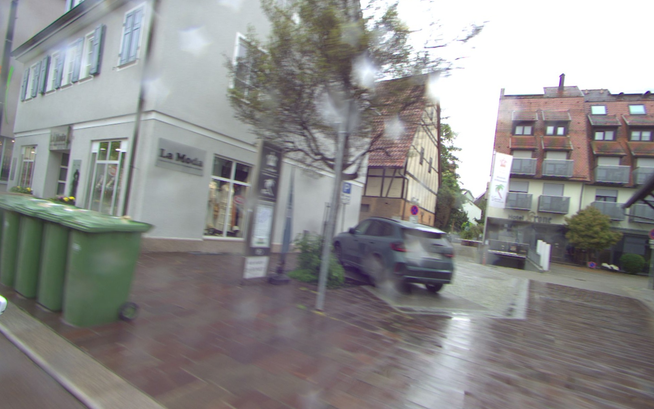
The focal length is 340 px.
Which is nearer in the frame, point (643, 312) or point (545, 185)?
point (643, 312)

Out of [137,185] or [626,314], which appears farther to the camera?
[626,314]

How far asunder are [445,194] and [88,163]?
78.4 ft

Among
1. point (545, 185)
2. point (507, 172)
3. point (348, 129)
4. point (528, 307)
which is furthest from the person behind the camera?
point (545, 185)

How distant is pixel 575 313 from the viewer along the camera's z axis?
8.39 m

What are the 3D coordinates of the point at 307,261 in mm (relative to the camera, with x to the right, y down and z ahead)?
(-457, 1288, 7894)

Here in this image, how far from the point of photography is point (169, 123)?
7.97 metres

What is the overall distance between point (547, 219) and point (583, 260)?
4.94 meters

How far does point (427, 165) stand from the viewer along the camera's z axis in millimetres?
23942

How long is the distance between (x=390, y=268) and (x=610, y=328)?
466 cm

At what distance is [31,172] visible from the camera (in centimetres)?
1286

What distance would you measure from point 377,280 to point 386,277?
0.31m

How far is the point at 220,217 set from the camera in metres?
10.0

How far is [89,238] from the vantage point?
336 cm

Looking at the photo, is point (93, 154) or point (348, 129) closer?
point (348, 129)

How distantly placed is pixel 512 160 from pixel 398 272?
23.0 meters

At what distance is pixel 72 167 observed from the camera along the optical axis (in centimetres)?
1036

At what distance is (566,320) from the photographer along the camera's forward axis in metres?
7.32

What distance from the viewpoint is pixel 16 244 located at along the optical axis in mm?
4227

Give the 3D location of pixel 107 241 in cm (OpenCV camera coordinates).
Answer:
(-223, 36, 346)

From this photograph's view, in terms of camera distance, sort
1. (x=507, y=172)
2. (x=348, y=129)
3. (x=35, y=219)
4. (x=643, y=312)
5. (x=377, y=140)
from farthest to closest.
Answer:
(x=507, y=172), (x=643, y=312), (x=377, y=140), (x=348, y=129), (x=35, y=219)

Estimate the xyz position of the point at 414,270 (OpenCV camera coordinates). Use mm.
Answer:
(1918, 1400, 7472)

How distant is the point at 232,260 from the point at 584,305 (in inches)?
393
